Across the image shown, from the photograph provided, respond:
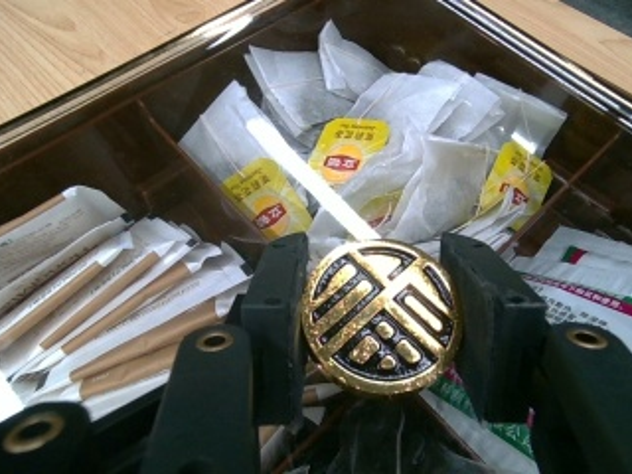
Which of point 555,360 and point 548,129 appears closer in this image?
point 555,360

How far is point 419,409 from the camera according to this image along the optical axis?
0.104 m

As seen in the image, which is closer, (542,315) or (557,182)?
(542,315)

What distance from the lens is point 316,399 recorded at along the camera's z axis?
107mm

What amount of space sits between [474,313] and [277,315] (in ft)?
0.121

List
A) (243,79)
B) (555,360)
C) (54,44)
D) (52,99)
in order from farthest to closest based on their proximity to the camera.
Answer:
(54,44) → (52,99) → (243,79) → (555,360)

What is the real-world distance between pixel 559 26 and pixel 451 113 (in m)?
0.166

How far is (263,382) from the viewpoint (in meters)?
0.074

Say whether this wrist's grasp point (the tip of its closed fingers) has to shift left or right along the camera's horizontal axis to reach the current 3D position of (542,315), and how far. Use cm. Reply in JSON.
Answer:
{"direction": "right", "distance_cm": 2.3}

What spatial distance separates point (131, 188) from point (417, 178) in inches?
4.48

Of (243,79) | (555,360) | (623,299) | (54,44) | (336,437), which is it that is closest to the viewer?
(555,360)

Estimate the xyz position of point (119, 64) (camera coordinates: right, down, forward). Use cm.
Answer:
(-11.2, -9.9, 25.1)

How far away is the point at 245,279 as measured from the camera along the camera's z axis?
139 millimetres

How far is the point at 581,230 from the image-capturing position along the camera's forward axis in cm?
17.8

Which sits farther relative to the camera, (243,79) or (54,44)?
(54,44)

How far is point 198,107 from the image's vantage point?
0.172 metres

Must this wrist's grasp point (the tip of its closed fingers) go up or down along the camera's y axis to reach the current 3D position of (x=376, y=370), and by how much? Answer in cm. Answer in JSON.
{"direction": "down", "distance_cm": 1.9}

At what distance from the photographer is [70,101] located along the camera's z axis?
15.0 centimetres

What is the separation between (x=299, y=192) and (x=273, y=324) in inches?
3.56

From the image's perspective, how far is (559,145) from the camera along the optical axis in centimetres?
17.0

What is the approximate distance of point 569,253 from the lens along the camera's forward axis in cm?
16.7

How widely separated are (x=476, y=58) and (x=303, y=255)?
134 millimetres

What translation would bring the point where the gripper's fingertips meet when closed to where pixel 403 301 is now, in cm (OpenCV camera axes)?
(0.4, 0.7, -2.4)

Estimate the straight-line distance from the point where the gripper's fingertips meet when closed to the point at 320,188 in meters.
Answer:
0.051

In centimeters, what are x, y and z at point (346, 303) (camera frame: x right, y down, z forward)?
(0.6, 1.4, 8.9)

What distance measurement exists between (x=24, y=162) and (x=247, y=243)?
77mm

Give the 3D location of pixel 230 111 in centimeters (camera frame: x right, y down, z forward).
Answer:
(-3.2, -4.8, 16.5)
